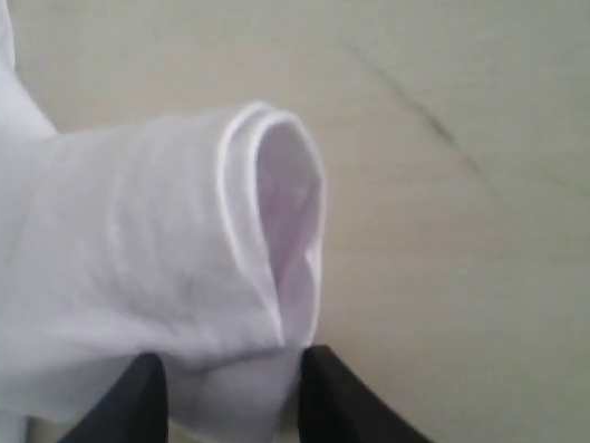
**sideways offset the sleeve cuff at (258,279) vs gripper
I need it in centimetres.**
Right by 0.3 centimeters.

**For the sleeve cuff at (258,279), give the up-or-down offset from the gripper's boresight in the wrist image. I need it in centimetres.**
Up by 3.0 centimeters.

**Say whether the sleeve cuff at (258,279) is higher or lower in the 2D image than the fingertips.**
Higher.

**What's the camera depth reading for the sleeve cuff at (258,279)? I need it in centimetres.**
10.5 centimeters.

